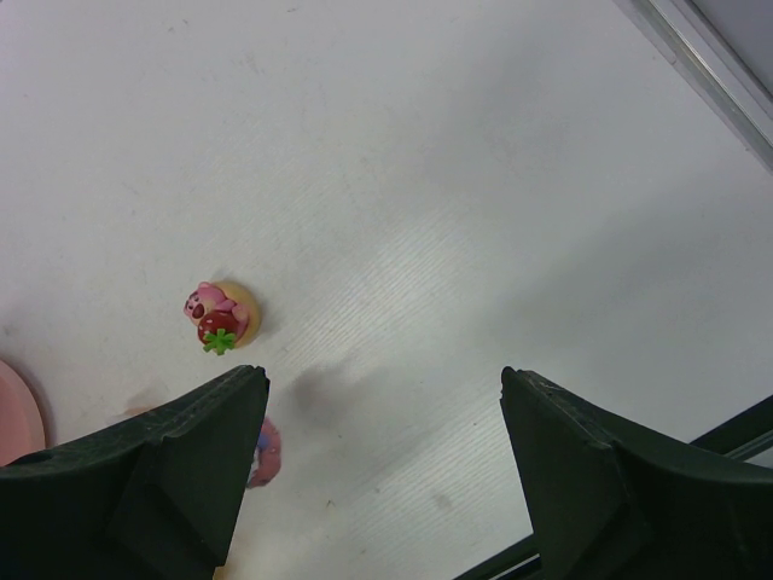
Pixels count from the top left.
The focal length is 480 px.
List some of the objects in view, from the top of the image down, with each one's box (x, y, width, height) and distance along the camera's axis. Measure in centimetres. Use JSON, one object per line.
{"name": "pink toy figurine", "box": [184, 282, 77, 73], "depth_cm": 38.4}
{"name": "pink bear figurine", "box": [184, 282, 65, 56], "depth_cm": 39.5}

